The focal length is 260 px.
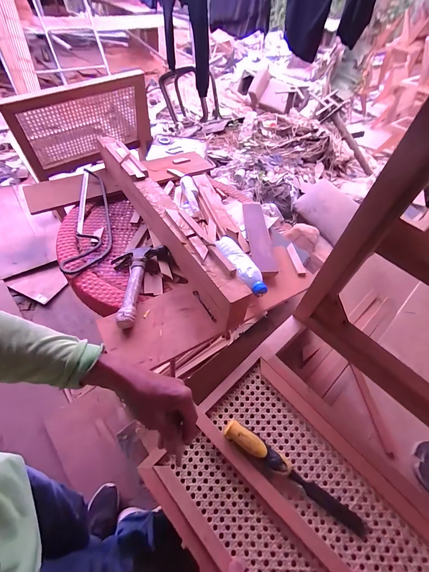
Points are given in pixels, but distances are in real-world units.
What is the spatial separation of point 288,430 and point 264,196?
1.669 meters

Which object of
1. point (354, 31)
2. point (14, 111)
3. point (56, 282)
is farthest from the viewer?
point (56, 282)

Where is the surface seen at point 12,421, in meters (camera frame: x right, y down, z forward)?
(-0.819, 0.547, 1.059)

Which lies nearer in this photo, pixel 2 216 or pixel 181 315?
pixel 181 315

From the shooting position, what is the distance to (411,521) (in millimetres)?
383

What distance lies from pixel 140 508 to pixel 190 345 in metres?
0.933

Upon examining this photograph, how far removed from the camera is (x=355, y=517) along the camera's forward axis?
39.7cm

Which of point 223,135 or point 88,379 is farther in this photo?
point 223,135

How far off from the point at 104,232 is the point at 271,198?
55.02 inches

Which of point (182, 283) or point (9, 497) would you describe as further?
point (182, 283)

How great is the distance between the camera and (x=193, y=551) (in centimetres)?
38.9

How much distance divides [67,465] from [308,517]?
1.025 meters

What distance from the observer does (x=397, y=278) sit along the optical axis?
2.557ft

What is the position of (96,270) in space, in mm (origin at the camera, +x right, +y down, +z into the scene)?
(-292, -39, 650)

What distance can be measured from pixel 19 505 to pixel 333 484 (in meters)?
0.504

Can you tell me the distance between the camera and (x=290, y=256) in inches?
27.45

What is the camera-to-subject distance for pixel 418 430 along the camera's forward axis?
1.750 feet

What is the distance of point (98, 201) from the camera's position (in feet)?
2.616

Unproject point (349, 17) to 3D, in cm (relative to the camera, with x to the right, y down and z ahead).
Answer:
(50.7, -100.9, 98.4)

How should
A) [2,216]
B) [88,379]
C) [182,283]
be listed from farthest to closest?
[2,216]
[182,283]
[88,379]

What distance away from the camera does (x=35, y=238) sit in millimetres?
1499

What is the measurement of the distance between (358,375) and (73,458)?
1116mm

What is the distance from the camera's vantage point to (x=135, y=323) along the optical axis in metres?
0.538
